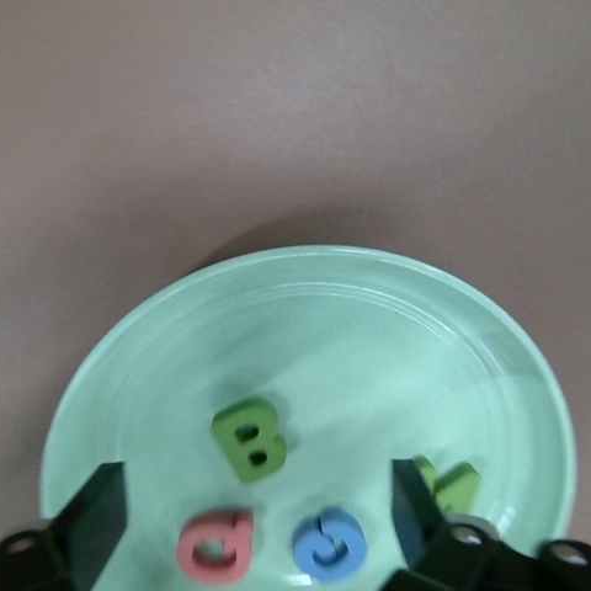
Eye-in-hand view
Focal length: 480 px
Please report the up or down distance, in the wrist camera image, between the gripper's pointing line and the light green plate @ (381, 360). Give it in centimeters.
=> 3.2 up
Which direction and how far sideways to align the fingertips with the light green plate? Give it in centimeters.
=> 4.7 to the right
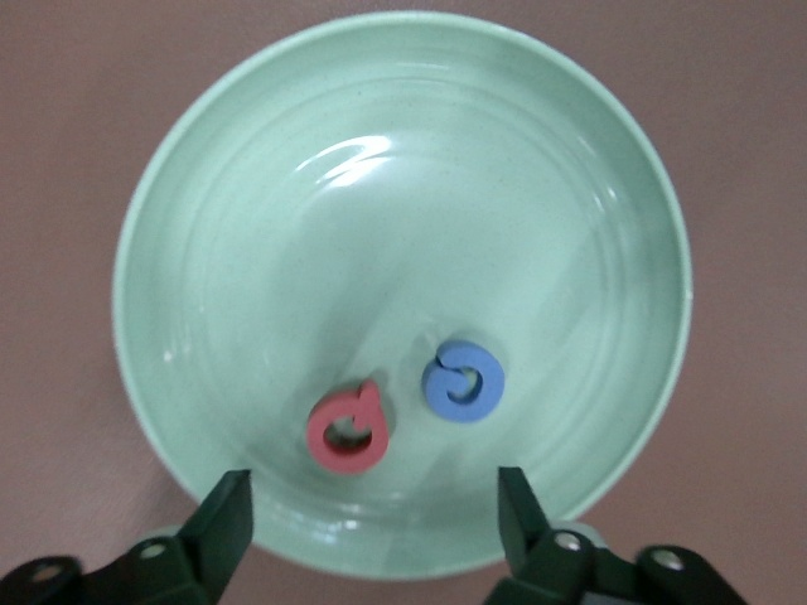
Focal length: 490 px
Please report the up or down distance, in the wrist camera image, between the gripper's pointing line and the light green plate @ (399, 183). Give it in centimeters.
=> 10.1 up
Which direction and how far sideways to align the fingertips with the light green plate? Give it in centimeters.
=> 0.8 to the right
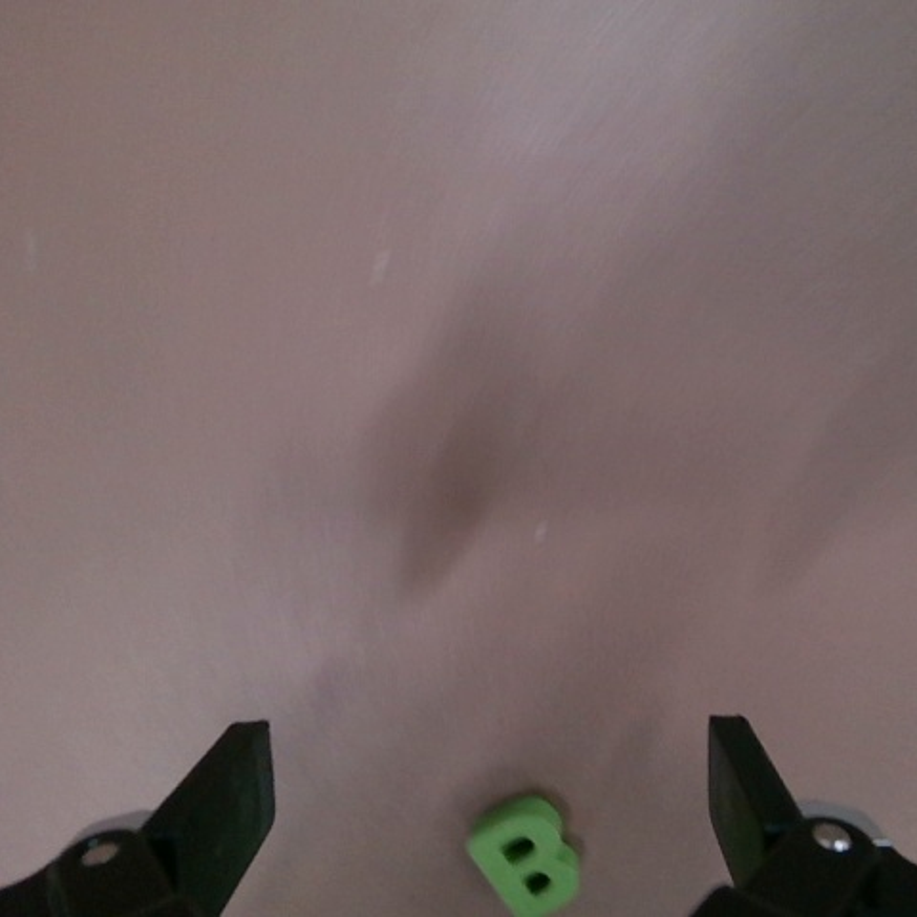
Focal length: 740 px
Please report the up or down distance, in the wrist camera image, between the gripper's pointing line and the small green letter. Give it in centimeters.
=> 5.2 down
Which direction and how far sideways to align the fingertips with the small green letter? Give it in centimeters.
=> 0.6 to the right
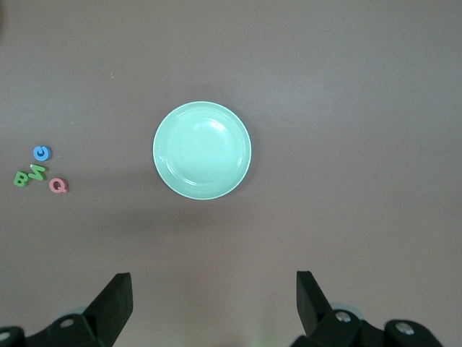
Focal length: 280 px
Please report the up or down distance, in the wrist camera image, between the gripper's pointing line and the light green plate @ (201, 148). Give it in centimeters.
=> 6.5 up
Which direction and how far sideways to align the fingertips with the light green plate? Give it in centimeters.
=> 5.1 to the left
